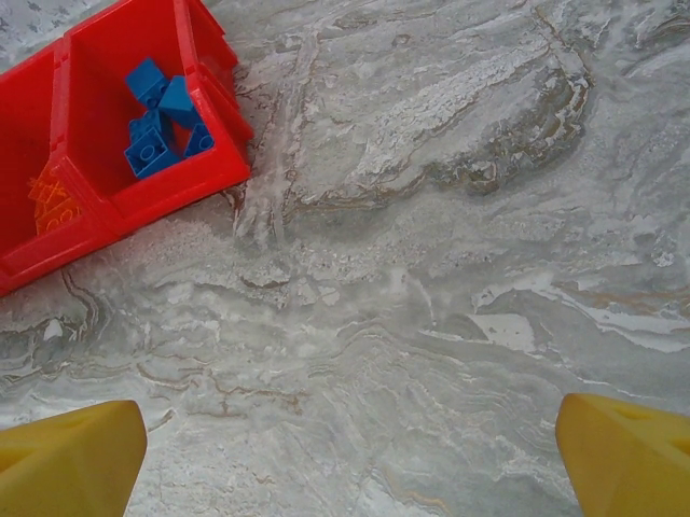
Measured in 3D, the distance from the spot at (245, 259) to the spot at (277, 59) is 18.5 cm.
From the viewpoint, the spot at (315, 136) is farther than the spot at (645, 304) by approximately 11.2 cm.
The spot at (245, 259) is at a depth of 31.1 cm.
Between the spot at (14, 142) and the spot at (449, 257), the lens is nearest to the spot at (449, 257).
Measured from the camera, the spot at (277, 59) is 36.8 cm away.
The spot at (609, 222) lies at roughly 23.2 cm from the camera.
